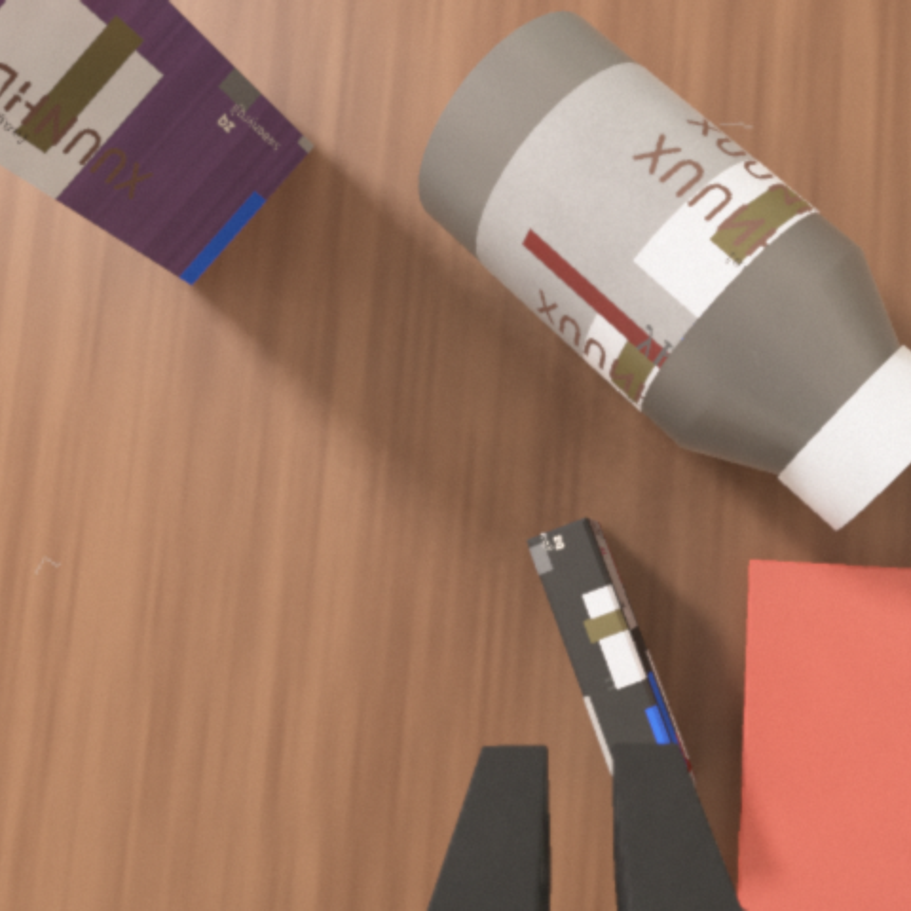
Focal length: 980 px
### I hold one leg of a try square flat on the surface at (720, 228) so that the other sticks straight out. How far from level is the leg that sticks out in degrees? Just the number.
77

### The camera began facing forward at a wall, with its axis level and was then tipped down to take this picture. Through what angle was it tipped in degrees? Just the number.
73

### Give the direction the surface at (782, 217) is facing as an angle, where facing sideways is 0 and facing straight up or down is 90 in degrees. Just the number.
52

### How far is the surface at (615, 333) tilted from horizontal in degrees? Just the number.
49

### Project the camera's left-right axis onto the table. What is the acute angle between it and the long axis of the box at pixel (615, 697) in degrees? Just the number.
70

